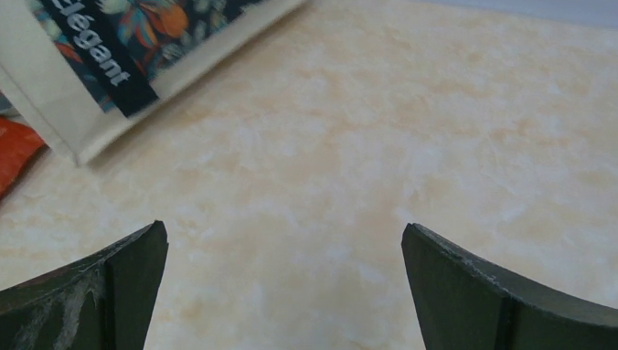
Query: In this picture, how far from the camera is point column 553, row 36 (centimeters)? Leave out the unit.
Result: 43
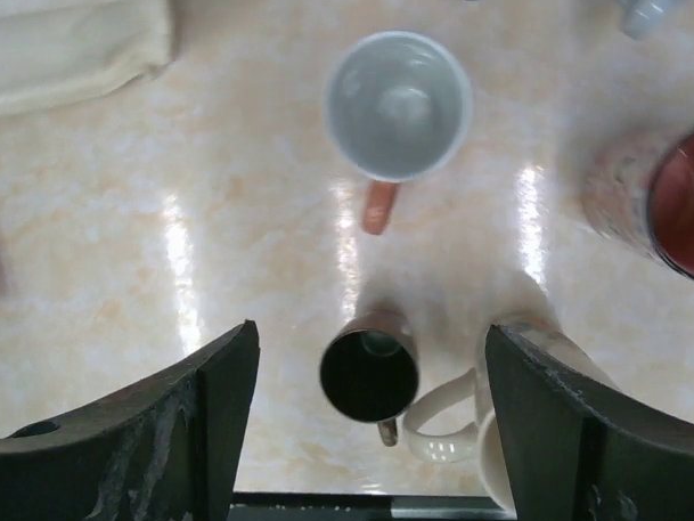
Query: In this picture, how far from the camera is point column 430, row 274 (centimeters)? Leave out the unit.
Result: 39
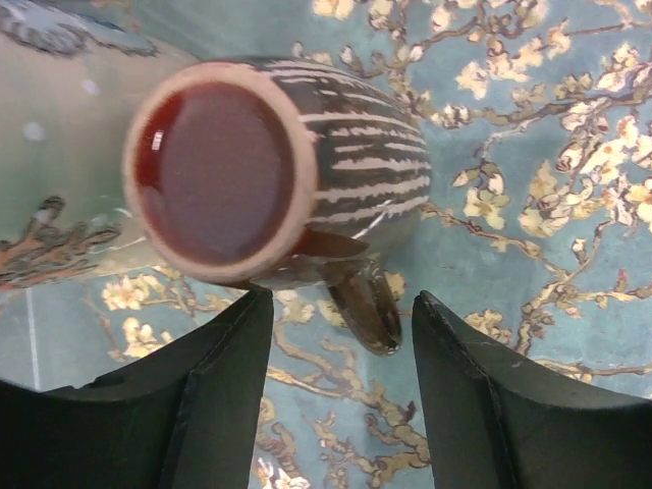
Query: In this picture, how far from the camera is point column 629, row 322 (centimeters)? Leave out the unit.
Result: 14
